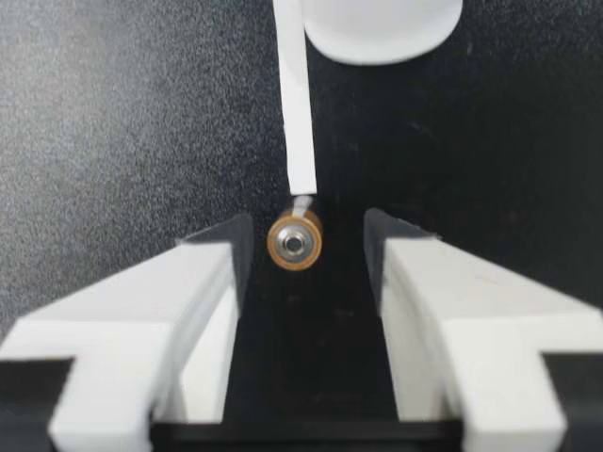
The estimated distance from the loose battery at pixel [294, 241] to point [327, 95] is 6.3 centimetres.
The camera is separated from point [84, 50] by 19.3 centimetres.
The loose battery at pixel [294, 241] sits 15.0 centimetres from the camera.
The distance between the lens and point [358, 24] is 17.3 centimetres.
The Euclidean distance from point [84, 50] to point [378, 140] measures 9.9 centimetres.
